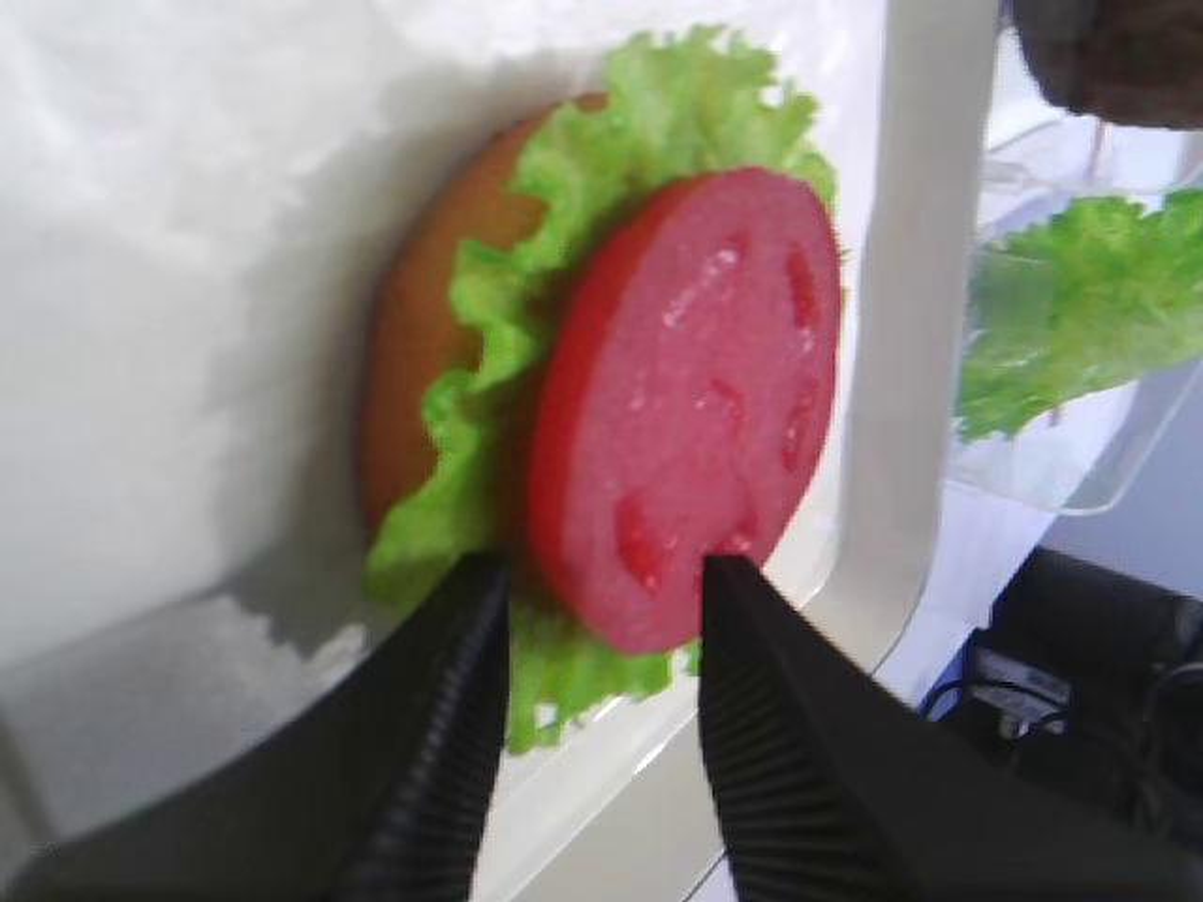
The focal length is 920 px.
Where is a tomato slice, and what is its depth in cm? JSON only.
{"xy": [687, 404], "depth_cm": 13.7}
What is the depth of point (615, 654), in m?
0.159
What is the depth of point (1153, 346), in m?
0.296
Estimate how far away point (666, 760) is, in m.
0.225
